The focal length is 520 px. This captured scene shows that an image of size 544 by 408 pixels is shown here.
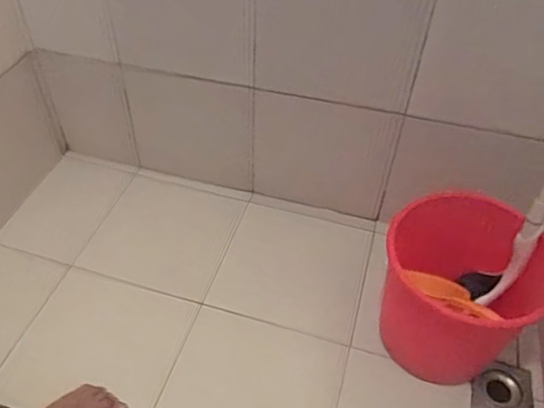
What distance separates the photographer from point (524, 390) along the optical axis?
936 millimetres

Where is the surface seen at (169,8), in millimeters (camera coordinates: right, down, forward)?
(-207, -396, 1037)

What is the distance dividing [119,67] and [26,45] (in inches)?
8.33

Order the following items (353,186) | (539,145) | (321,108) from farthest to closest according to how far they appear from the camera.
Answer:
(353,186) > (321,108) > (539,145)

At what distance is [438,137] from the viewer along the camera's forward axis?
102.0cm

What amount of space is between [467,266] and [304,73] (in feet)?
1.58

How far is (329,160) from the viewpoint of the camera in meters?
1.17

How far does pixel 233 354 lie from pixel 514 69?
0.72 m

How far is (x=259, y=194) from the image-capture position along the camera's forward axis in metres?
1.29

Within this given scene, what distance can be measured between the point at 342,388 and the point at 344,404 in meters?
0.03

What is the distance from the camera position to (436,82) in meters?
0.96

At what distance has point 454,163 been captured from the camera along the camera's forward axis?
105.4 cm

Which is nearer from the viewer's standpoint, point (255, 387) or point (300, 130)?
point (255, 387)

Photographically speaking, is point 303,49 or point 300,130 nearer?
point 303,49

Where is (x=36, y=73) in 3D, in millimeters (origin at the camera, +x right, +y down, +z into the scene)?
(-544, -301, 1167)

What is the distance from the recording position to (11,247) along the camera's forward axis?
3.587 feet

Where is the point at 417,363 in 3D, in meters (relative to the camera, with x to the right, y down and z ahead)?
(0.268, 0.294, 0.965)

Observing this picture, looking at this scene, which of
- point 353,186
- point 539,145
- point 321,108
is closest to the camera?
point 539,145

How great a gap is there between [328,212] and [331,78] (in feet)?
1.13

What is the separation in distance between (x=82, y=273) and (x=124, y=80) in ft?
1.45

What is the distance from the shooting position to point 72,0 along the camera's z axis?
3.487 ft

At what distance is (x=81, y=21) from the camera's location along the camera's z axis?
109.3 centimetres
